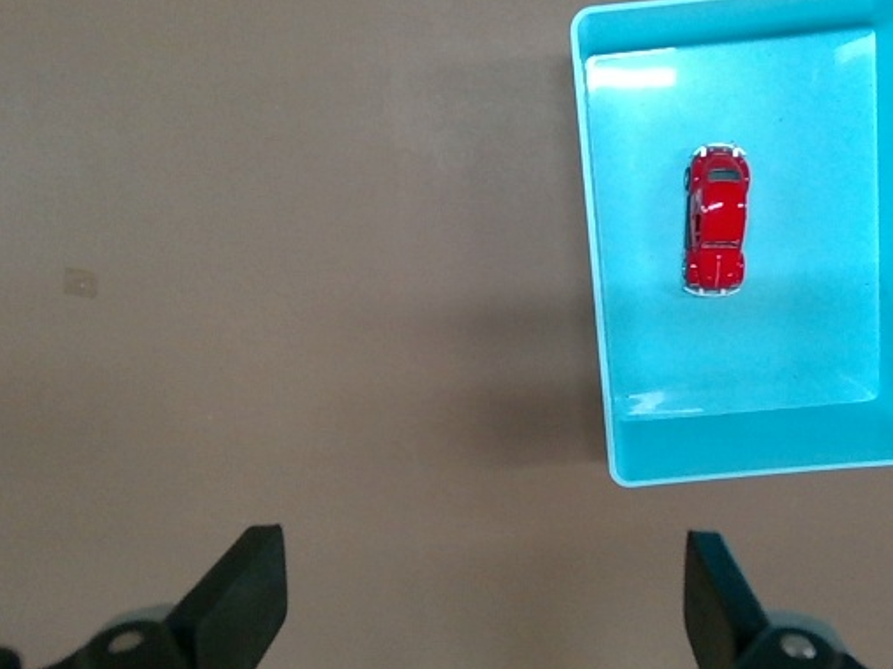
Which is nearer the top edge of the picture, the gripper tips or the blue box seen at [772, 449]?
The blue box seen at [772, 449].

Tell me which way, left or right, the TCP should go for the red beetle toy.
right

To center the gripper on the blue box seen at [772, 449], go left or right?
right

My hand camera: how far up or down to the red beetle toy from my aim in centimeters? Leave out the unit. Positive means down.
-8.0

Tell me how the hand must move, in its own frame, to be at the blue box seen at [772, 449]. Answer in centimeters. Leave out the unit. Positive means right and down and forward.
[18.7, 8.9, 32.6]

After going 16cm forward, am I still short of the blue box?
Yes.

